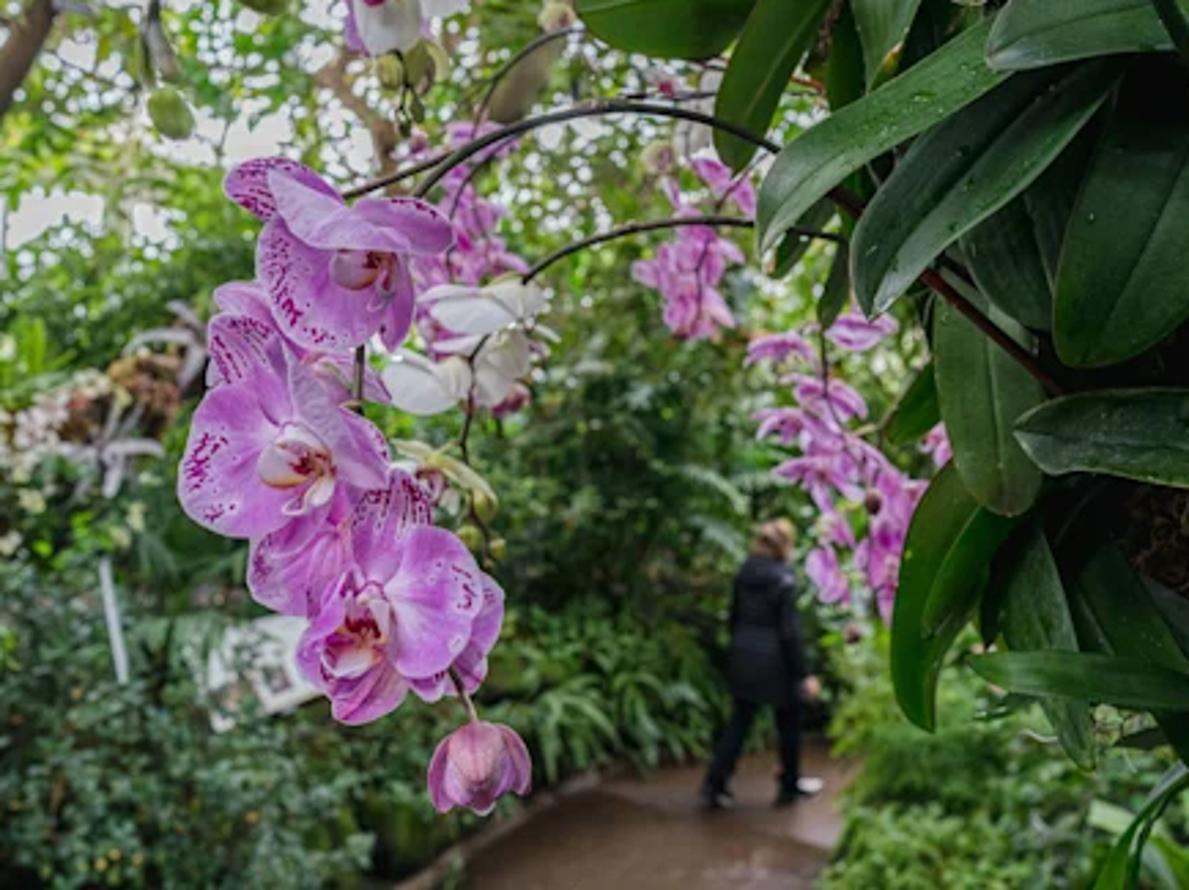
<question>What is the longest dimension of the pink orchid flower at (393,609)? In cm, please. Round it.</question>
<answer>10 cm</answer>
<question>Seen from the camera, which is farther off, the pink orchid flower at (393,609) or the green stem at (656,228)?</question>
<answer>the green stem</answer>
